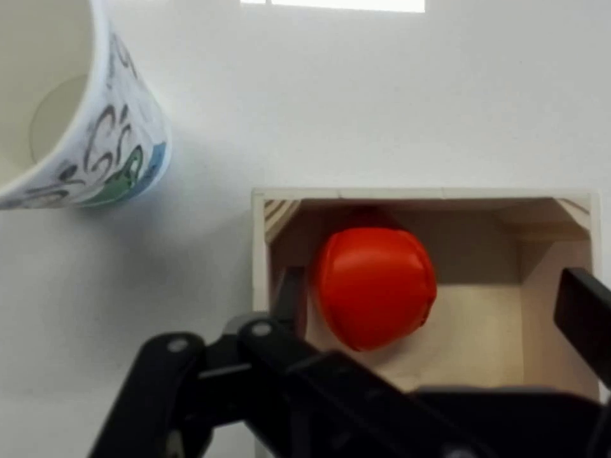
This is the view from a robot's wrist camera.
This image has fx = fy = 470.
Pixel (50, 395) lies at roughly 22 cm from the camera.
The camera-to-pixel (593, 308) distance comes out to 13 cm.
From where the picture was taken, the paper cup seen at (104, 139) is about 14 cm away.
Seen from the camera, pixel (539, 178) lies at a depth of 23 cm.
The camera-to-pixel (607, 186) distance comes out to 23 cm.
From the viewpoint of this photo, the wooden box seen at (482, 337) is 22 cm away.
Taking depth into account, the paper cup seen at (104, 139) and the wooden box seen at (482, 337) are 19 cm apart.
